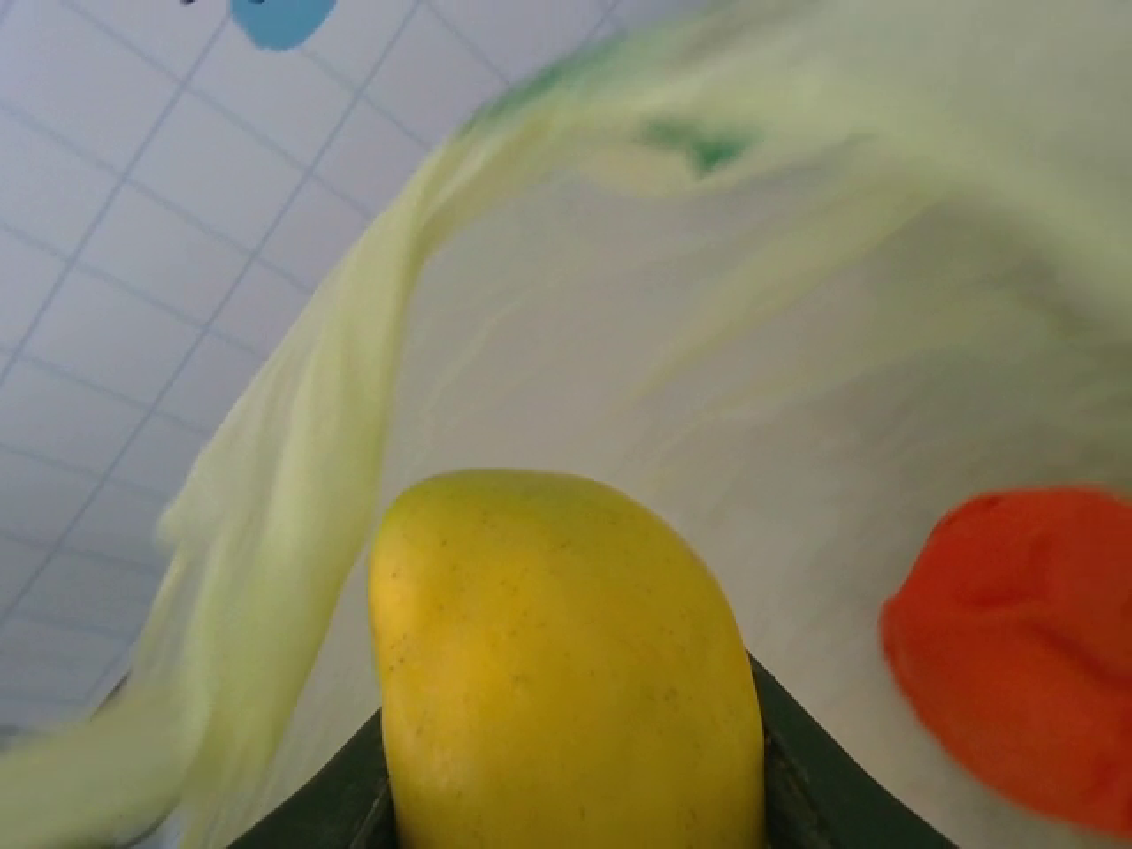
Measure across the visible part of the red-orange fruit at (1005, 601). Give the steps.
Physical size ≈ 6.7 cm
Endpoints: (1005, 494), (1005, 798)
Size in the image = 798 - 494 = 304 px
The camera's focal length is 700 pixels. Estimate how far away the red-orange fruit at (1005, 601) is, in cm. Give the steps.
Distance from the camera = focal length · physical size / size in the image = 700 · 6.7 / 304 = 15.4 cm
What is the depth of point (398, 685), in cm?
6.6
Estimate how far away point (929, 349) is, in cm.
25.5
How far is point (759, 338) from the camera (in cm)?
31.1
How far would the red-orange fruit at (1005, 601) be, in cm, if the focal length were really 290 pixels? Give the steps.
Distance from the camera = focal length · physical size / size in the image = 290 · 6.7 / 304 = 6.4 cm
